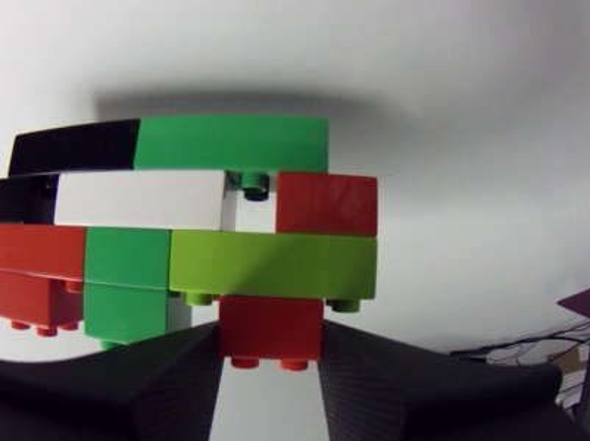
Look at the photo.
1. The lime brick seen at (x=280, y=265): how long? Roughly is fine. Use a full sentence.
The estimated length of the lime brick seen at (x=280, y=265) is 6 cm.
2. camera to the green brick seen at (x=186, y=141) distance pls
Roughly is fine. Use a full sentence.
From the viewpoint of this photo, the green brick seen at (x=186, y=141) is 10 cm away.
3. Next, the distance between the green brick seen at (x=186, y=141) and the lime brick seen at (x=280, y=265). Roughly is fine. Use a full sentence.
The green brick seen at (x=186, y=141) and the lime brick seen at (x=280, y=265) are 5 cm apart.
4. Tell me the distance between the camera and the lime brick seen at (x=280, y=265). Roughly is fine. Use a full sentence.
Along the camera's viewing axis, the lime brick seen at (x=280, y=265) is 10 cm out.
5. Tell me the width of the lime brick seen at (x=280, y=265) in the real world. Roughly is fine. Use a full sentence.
The true width of the lime brick seen at (x=280, y=265) is 2 cm.
